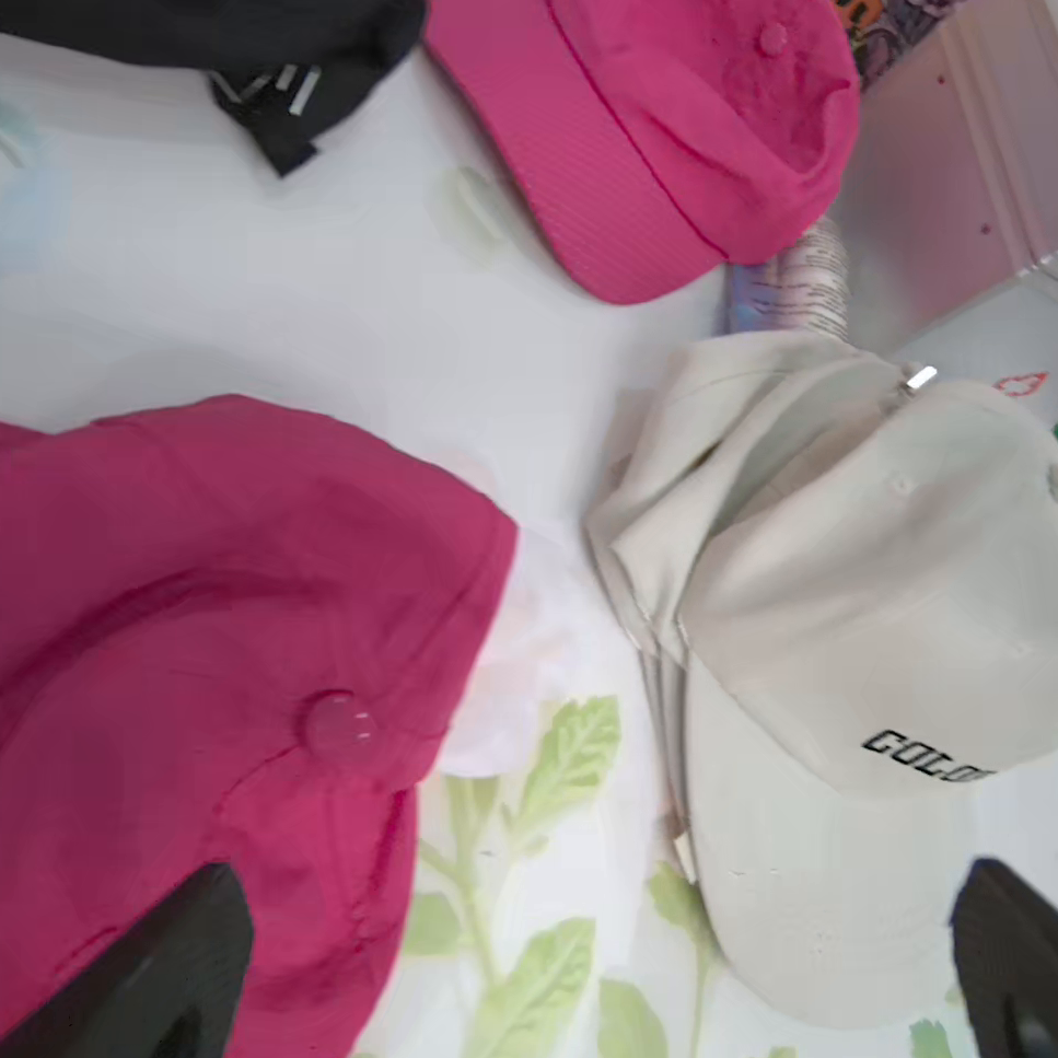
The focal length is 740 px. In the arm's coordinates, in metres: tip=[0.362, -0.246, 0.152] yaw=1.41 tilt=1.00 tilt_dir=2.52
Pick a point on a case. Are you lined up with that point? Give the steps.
Case: at (1044, 243)
Spot straight below the gripper: (347, 861)
Error right in the picture ~ 0.272 m
Error up in the picture ~ 0.246 m
Picture right, in the arm's axes = (cos(yaw), sin(yaw)) = (cos(1.41), sin(1.41)) = (0.160, 0.987)
Picture up, in the arm's axes = (-sin(yaw), cos(yaw)) = (-0.987, 0.160)
Move = error right * picture right + error up * picture up = 0.272 * (0.160, 0.987) + 0.246 * (-0.987, 0.160) = (-0.199, 0.308) m
Target = tip + move = (0.362, -0.246) + (-0.199, 0.308) = (0.163, 0.062) m
Length of the move = sqrt((-0.199)**2 + 0.308**2) = 0.367 m
Lined up (within 0.02 m)? 0.367 >= 0.02, so no
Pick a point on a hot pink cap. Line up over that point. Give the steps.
Hot pink cap: at (650, 65)
Spot straight below the gripper: (347, 861)
Error right in the picture ~ 0.102 m
Error up in the picture ~ 0.323 m
Picture right, in the arm's axes = (cos(yaw), sin(yaw)) = (cos(1.41), sin(1.41)) = (0.160, 0.987)
Picture up, in the arm's axes = (-sin(yaw), cos(yaw)) = (-0.987, 0.160)
Move = error right * picture right + error up * picture up = 0.102 * (0.160, 0.987) + 0.323 * (-0.987, 0.160) = (-0.302, 0.152) m
Target = tip + move = (0.362, -0.246) + (-0.302, 0.152) = (0.060, -0.094) m
Length of the move = sqrt((-0.302)**2 + 0.152**2) = 0.338 m
Already lined up (within 0.02 m)? 0.338 >= 0.02, so no
